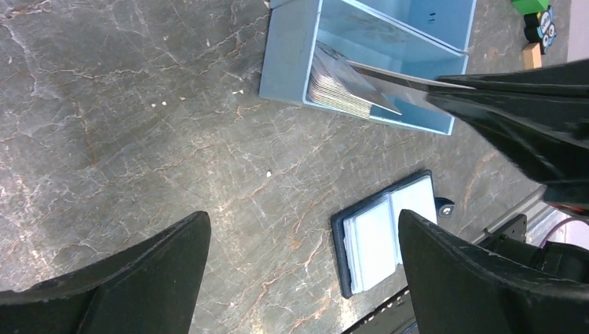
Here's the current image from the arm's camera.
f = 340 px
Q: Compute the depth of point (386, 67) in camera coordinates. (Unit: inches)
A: about 14.0 in
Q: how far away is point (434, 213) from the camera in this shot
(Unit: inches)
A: about 16.5 in
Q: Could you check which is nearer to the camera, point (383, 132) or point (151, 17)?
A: point (151, 17)
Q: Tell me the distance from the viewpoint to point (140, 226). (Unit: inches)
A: about 9.9 in
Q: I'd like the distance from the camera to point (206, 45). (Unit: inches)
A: about 10.1 in
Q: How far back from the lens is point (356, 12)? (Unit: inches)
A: about 9.7 in
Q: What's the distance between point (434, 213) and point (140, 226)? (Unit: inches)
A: about 13.1 in
